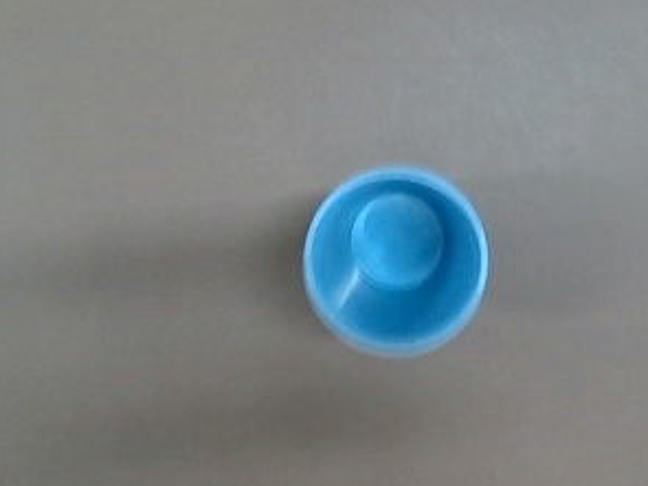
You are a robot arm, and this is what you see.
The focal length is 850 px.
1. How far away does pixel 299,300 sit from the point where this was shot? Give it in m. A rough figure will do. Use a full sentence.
The estimated depth of pixel 299,300 from the camera is 0.49 m.
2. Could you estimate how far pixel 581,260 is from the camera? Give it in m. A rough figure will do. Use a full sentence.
Pixel 581,260 appears at a camera distance of 0.47 m.
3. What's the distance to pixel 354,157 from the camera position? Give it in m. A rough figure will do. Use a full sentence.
In this image, the depth of pixel 354,157 is roughly 0.48 m.
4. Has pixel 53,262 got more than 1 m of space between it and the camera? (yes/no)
No.
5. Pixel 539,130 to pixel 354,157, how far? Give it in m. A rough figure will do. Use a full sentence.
Pixel 539,130 and pixel 354,157 sit about 0.10 m from each other.
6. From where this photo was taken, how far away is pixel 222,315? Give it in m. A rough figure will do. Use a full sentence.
Pixel 222,315 has a depth from the camera of 0.50 m.
